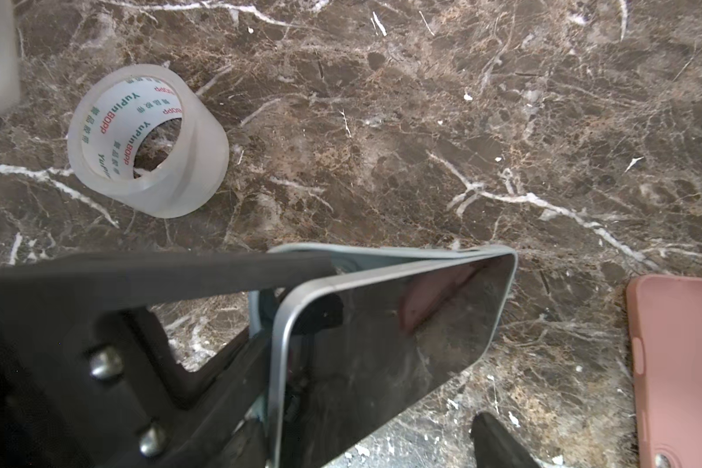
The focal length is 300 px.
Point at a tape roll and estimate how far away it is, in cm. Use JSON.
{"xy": [143, 94], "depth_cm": 23.4}
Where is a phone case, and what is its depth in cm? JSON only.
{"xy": [701, 397], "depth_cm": 19.5}
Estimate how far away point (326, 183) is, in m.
0.243
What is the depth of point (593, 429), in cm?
20.0
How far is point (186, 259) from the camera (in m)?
0.079
